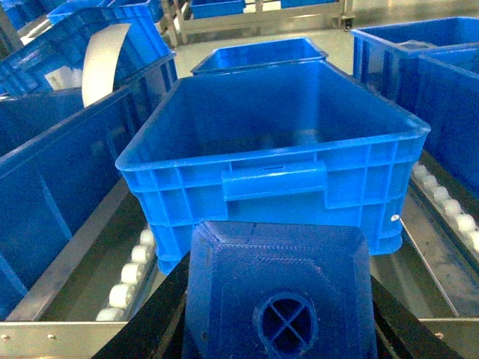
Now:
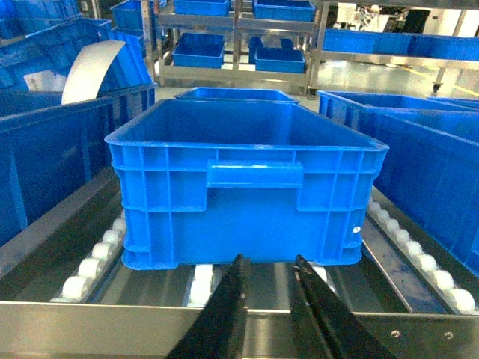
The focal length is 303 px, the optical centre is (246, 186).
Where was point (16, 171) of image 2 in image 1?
[50, 191]
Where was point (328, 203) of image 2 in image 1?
[359, 198]
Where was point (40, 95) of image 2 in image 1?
[63, 94]
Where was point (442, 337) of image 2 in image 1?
out of view
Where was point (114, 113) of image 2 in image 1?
[135, 98]
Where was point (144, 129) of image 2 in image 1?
[158, 132]
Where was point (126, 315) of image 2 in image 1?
hidden
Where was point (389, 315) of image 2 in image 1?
[433, 320]
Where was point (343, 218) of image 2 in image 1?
[379, 209]
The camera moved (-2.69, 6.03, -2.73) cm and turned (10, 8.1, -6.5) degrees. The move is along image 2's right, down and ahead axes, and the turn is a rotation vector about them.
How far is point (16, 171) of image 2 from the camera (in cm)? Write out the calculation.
In image 1: (50, 191)
Lens distortion: small
Corrected for the turn = (50, 191) rotated by (-10, -8.1, 6.5) degrees = (-23, 220)
Parallax in y = 220 - 171 = 49 px
Pixels from centre = 220 - 186 = 34 px
Depth = (focal length · move down - pixels from centre · move ahead) / parallax = (303 · 6.03 - 34 · (-2.73)) / 49 = (1827.09 - (-92.82)) / 49 = 1919.91 / 49 = 39.2 cm
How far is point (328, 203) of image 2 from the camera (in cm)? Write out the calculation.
In image 1: (359, 198)
Lens distortion: small
Corrected for the turn = (359, 198) rotated by (-10, -8.1, 6.5) degrees = (310, 261)
Parallax in y = 261 - 203 = 58 px
Pixels from centre = 261 - 186 = 75 px
Depth = (focal length · move down - pixels from centre · move ahead) / parallax = (303 · 6.03 - 75 · (-2.73)) / 58 = (1827.09 - (-204.75)) / 58 = 2031.84 / 58 = 35.0 cm
